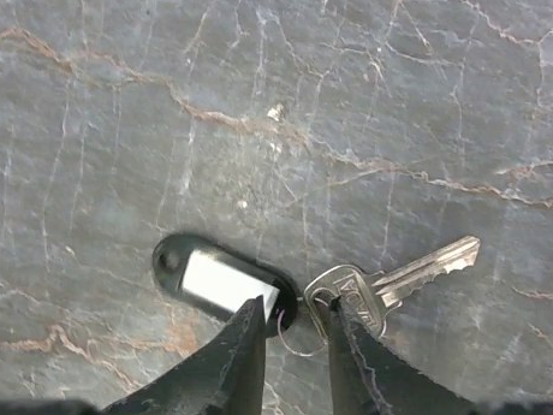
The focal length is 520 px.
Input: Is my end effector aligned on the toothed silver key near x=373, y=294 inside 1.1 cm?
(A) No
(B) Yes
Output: (A)
